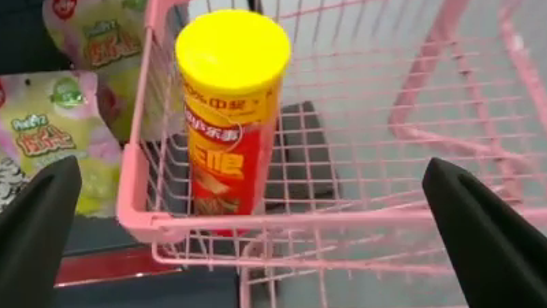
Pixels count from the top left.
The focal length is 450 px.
Is there a can in view? Answer yes or no. Answer: yes
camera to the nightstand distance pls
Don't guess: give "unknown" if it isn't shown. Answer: unknown
How far off is the point at (95, 25) from whoever took this picture? Answer: about 54.7 centimeters
Estimate the camera's range to the point at (141, 260). Answer: about 55.0 centimeters
